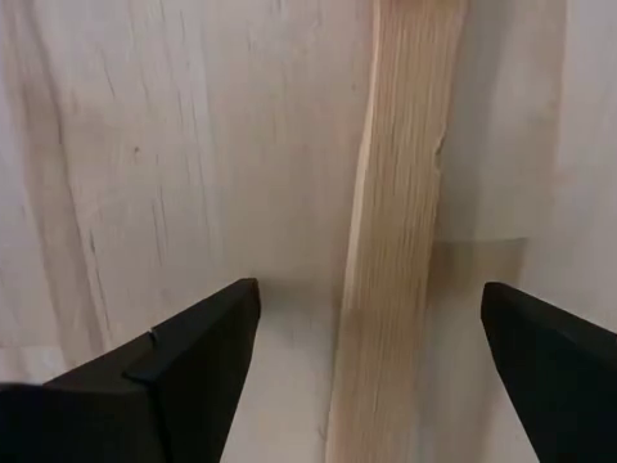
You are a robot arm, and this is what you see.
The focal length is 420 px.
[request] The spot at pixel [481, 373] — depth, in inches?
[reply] 4.6 inches
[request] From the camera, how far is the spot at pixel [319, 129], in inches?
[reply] 4.0 inches
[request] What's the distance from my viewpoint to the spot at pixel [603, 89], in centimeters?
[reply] 10.2 centimeters
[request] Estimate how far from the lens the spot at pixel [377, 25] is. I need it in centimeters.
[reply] 9.6 centimeters
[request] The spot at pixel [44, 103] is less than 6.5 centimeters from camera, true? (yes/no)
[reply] no
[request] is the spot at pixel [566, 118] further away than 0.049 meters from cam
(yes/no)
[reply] yes
